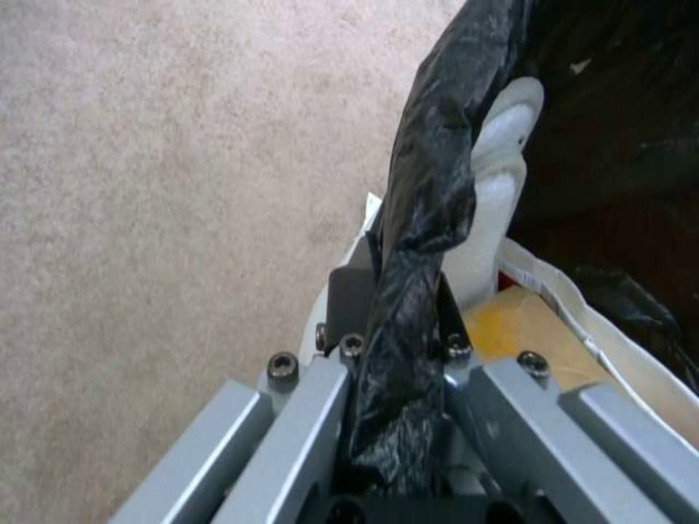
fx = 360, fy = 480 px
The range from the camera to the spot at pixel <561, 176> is 192 millimetres.
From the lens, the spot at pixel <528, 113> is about 152 millimetres away.
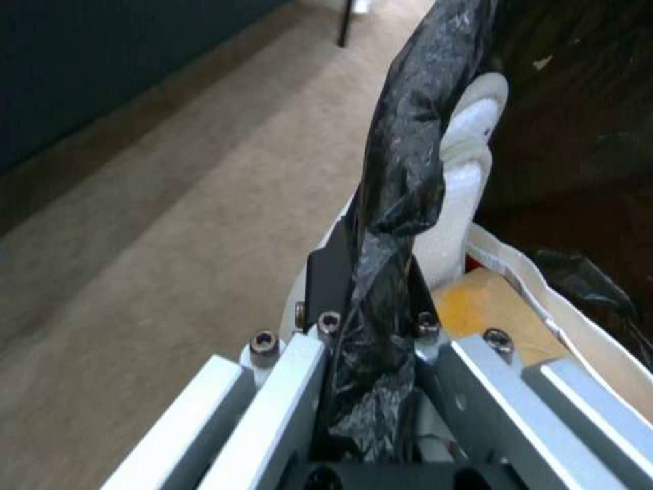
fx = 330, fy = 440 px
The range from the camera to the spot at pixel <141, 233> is 491 millimetres.
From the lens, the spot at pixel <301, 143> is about 652 millimetres away.
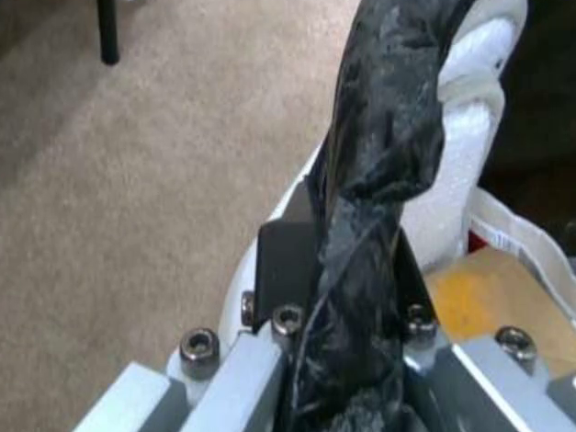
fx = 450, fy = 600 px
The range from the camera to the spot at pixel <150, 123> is 618 millimetres.
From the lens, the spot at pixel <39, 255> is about 493 millimetres away.
